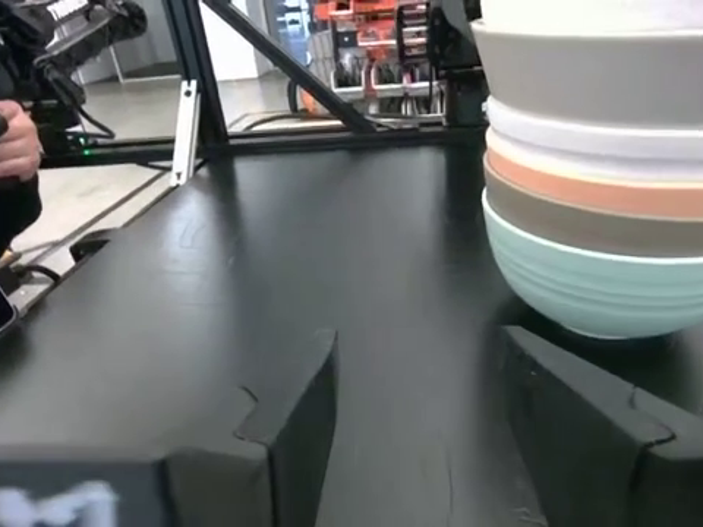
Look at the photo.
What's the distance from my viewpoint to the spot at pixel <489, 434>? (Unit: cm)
Approximately 22.4 cm.
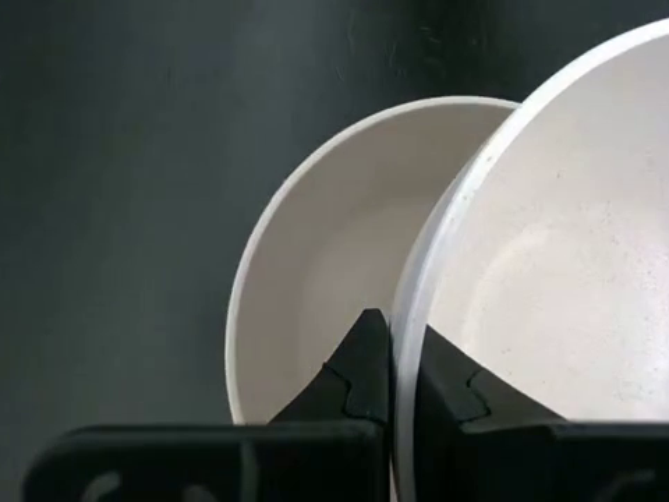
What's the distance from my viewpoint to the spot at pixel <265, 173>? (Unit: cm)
Approximately 31.0 cm.
